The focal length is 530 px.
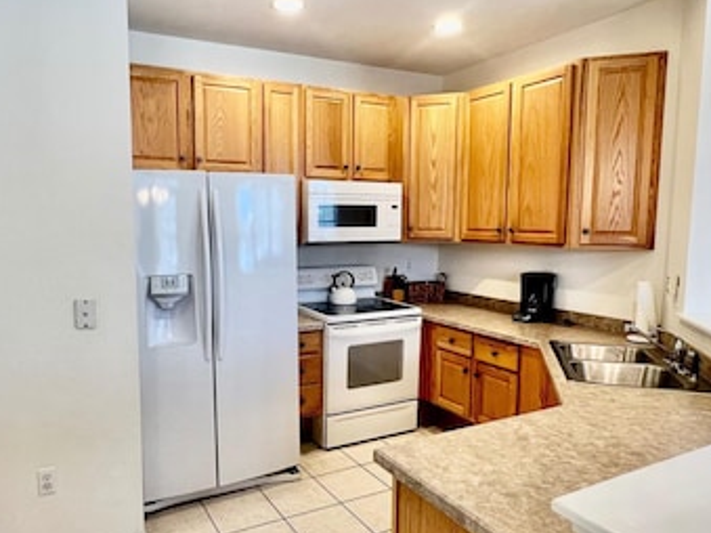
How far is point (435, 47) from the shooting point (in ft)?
11.8

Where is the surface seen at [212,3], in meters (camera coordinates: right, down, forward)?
(-0.77, -1.39, 2.76)

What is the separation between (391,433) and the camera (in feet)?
11.6

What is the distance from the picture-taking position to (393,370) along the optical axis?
3506mm

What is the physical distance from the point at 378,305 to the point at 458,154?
116 cm

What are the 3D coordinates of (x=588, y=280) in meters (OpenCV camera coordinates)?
(1.39, 0.09, 3.35)

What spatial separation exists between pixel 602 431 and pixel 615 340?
1502mm

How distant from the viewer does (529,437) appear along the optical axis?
1543mm

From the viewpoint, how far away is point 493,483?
123 cm

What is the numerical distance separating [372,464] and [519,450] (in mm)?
1900

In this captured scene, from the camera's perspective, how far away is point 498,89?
342 cm

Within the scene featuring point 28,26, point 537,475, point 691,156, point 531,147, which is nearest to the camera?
point 537,475

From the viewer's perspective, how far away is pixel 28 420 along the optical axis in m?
1.94

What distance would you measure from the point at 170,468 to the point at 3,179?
5.12 feet

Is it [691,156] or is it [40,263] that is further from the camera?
[691,156]

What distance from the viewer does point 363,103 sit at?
12.0ft

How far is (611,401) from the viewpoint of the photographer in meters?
1.89

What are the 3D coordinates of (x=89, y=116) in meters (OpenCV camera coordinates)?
(-1.05, -0.58, 1.99)

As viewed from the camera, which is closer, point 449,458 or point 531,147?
point 449,458

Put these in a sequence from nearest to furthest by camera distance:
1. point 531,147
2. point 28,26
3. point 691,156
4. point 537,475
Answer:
point 537,475
point 28,26
point 691,156
point 531,147

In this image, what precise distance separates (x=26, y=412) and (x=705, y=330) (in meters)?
2.77

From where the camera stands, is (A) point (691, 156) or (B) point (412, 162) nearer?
(A) point (691, 156)

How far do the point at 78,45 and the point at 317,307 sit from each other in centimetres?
217
